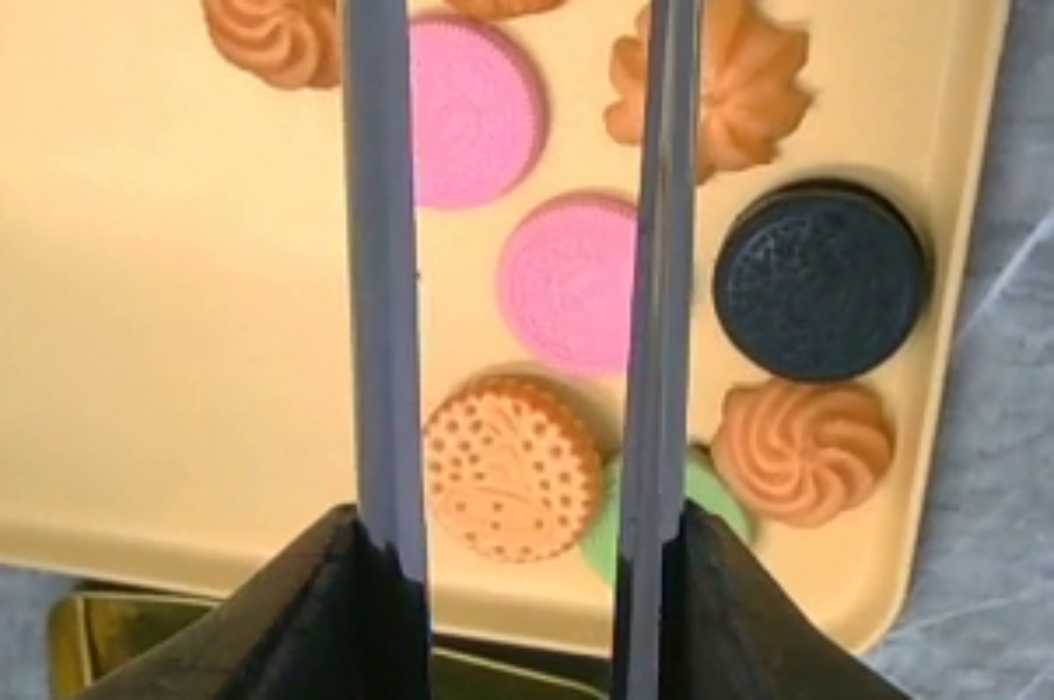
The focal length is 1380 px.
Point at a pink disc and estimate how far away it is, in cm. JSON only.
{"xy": [572, 253], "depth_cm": 31.7}
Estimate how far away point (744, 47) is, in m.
0.286
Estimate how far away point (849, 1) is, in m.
0.286
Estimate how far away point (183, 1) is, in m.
0.315
